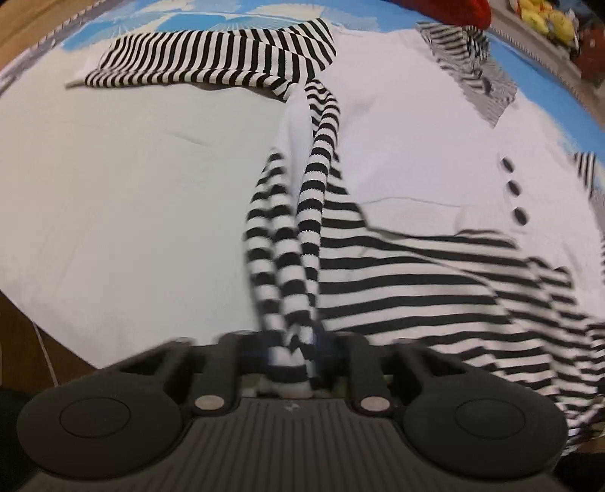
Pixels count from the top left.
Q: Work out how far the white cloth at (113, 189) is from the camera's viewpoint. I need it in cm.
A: 17.8 centimetres.
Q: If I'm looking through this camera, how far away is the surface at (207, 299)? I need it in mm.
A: 154 millimetres.
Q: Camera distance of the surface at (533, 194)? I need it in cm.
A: 22.3 centimetres.
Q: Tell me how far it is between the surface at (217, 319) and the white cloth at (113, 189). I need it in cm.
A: 13.2 centimetres.
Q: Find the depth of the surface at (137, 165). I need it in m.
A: 0.189 metres.
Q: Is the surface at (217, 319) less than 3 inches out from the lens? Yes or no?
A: No.
